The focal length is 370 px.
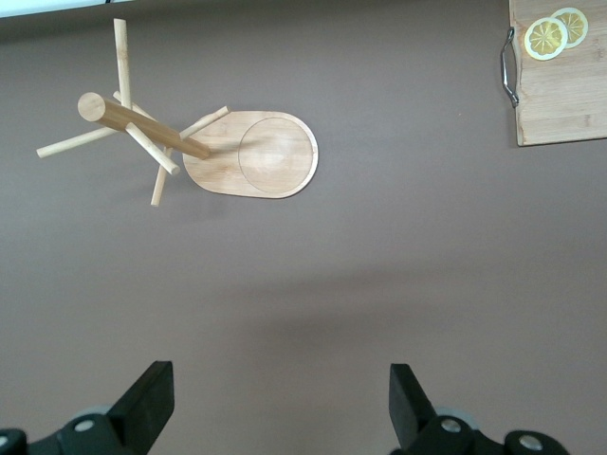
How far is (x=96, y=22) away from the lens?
23.32 inches

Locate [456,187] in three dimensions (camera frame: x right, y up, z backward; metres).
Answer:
(0.238, 0.070, -0.581)

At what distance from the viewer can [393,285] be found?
0.599 meters

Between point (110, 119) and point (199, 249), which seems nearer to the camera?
point (110, 119)

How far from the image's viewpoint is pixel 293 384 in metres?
0.621

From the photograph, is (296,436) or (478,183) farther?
(296,436)

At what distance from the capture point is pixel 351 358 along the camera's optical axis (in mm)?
612

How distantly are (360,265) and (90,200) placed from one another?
1.528ft

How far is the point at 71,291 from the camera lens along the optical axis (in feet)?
2.062

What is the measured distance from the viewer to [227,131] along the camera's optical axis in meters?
0.585

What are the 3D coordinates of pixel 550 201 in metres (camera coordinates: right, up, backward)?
(0.385, 0.048, -0.575)

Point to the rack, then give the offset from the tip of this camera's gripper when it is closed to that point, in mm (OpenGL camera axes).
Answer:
(251, 152), offset (-77, 189, -421)

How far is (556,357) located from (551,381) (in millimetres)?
41

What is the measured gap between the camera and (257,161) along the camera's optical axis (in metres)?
0.586

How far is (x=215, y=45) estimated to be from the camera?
0.585 metres

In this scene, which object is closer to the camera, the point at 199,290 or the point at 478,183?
the point at 478,183

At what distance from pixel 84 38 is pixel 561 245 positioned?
840 mm

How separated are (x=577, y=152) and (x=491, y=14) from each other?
250mm
